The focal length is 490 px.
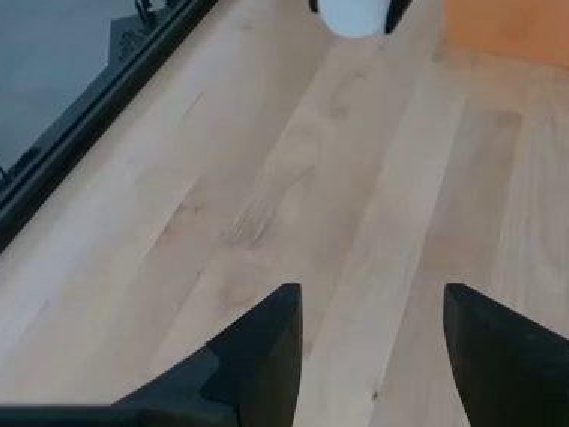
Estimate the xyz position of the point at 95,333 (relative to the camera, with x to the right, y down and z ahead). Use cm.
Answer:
(-12.3, 7.9, 33.1)

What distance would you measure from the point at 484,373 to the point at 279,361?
0.116 ft

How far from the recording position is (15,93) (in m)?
1.994

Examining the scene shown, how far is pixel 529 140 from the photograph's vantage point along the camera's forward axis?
1.196 feet

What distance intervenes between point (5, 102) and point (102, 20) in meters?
0.566

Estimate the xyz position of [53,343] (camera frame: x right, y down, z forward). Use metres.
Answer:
(-0.151, 0.085, 0.332)

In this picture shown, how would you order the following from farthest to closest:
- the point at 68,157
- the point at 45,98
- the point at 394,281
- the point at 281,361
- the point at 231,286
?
the point at 45,98 > the point at 68,157 > the point at 231,286 > the point at 394,281 > the point at 281,361

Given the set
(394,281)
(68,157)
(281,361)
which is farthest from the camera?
(68,157)

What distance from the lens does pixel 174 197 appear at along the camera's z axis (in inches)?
15.41

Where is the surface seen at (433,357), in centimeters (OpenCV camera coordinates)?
(8.8, 8.5, 27.9)

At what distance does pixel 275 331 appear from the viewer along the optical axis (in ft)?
0.265

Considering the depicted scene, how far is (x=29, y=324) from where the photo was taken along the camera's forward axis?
1.129ft

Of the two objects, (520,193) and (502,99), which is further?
(502,99)

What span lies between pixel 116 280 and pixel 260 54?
0.854 feet

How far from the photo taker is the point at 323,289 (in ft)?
1.048

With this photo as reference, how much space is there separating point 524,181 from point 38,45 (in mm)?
2307

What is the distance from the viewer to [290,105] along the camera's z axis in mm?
434

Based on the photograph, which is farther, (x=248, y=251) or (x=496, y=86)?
(x=496, y=86)

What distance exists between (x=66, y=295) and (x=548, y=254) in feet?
1.082

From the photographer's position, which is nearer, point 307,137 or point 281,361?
point 281,361

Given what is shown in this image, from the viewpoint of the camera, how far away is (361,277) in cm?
32.0

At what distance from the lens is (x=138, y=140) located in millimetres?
438

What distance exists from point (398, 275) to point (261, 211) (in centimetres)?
11.4
